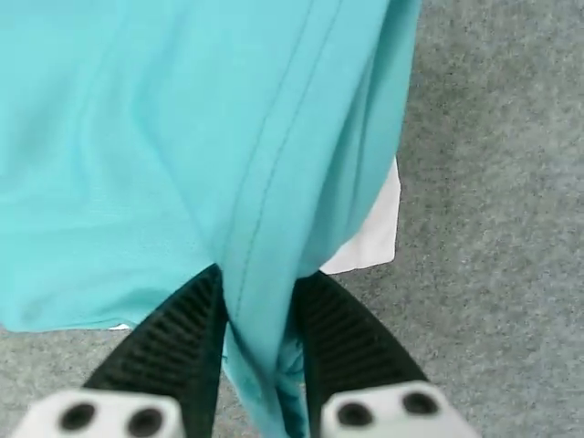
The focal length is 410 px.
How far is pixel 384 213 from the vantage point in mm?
201

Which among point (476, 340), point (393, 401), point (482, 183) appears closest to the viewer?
point (393, 401)

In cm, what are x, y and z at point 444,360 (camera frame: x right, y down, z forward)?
(9.0, 8.4, 23.8)

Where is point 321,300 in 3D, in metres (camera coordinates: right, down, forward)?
(0.009, 0.024, 0.113)

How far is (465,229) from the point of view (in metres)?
0.21

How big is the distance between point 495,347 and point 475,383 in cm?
2.6

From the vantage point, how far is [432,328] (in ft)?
0.76

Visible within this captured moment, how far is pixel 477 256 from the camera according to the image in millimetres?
220

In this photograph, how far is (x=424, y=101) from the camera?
0.20m

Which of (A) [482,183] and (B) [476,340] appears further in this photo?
(B) [476,340]

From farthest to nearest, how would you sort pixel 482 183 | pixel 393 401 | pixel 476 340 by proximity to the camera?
pixel 476 340, pixel 482 183, pixel 393 401

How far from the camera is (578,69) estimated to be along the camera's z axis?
19.6 centimetres

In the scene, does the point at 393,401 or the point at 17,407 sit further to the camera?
the point at 17,407

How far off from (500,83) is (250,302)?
0.16 meters

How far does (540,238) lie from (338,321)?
169 mm

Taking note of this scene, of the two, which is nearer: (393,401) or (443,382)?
(393,401)

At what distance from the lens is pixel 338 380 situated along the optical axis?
85mm

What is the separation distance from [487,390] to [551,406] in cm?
4.6

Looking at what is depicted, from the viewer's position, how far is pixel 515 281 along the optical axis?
0.742ft

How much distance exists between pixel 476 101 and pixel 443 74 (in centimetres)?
2.1

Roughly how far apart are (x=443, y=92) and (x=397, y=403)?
16.0 cm

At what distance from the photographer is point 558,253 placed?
8.79 inches

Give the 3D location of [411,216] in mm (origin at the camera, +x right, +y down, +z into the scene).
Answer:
(63, 1, 211)
